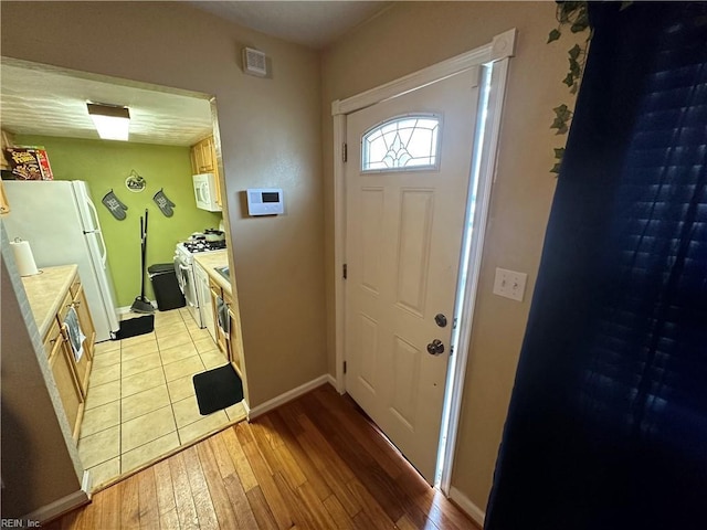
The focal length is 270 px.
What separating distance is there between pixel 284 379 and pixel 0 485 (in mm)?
1323

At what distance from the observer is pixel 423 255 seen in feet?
4.28

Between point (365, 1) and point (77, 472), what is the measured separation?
2.67 m

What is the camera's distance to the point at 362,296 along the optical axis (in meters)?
1.75

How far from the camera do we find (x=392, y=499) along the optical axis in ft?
4.71

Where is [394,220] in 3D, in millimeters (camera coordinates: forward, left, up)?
(1405, -214, 231)

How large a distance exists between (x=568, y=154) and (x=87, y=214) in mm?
3738

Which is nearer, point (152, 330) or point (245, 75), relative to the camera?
point (245, 75)

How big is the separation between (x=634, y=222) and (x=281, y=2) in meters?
1.59

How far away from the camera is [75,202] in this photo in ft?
8.29

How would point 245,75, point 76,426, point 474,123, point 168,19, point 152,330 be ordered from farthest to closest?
point 152,330, point 76,426, point 245,75, point 168,19, point 474,123

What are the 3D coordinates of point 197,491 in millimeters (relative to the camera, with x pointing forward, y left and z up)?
(1470, 845, -1228)

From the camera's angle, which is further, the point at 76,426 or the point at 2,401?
the point at 76,426

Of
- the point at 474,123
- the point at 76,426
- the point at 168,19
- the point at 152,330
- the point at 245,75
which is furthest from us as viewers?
the point at 152,330

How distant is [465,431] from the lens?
131 centimetres

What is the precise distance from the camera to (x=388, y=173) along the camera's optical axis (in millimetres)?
1392

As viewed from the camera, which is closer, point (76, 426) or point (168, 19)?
point (168, 19)

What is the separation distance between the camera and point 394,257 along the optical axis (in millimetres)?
1455

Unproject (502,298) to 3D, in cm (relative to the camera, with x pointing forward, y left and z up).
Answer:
(107, -59, -13)

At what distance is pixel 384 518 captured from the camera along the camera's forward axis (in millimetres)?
1355

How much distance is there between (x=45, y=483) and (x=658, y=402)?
246cm

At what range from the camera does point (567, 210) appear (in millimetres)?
778

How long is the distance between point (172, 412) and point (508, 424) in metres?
2.22
